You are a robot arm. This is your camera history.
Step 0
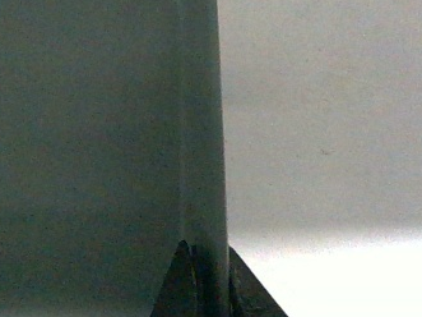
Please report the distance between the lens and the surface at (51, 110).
12.7 cm
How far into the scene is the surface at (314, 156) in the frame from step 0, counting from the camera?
21.0 cm
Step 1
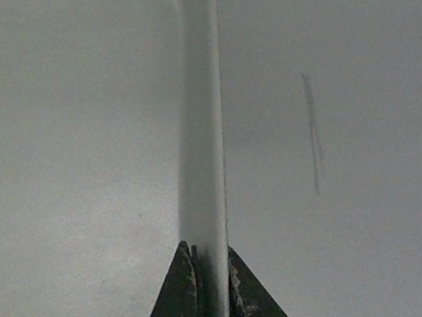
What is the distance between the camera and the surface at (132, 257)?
10.4 cm
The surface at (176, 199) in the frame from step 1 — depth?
11.1 cm
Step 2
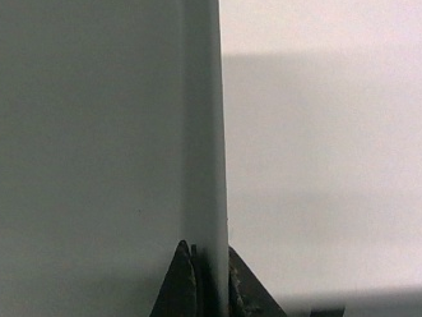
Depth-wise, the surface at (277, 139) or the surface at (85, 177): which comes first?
The surface at (85, 177)
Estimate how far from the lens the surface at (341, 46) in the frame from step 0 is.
24.0 cm
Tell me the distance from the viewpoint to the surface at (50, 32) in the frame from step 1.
13.1 cm
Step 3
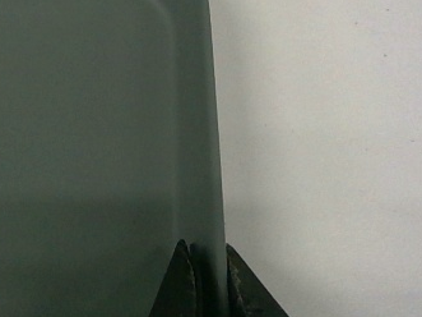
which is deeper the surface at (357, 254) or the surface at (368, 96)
The surface at (368, 96)
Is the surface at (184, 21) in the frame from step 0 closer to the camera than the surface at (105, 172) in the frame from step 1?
No
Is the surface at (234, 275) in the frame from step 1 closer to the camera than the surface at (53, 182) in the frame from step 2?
Yes
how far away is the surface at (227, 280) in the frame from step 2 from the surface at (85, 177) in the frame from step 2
4.5 cm
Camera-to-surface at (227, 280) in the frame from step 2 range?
8.8 cm
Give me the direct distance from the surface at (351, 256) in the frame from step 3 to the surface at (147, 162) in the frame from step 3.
5.3 cm
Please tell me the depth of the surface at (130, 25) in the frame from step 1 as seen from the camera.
13.1 cm
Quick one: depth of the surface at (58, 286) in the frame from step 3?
11.0 cm
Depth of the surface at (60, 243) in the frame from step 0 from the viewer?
10.9 cm
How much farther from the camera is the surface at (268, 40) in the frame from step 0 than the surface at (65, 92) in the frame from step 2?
11.6 cm
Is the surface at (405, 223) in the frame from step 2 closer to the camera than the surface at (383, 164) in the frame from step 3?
No
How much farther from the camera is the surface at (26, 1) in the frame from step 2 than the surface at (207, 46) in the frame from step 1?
2.2 cm
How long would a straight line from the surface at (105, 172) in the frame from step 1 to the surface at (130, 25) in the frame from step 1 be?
4.2 cm
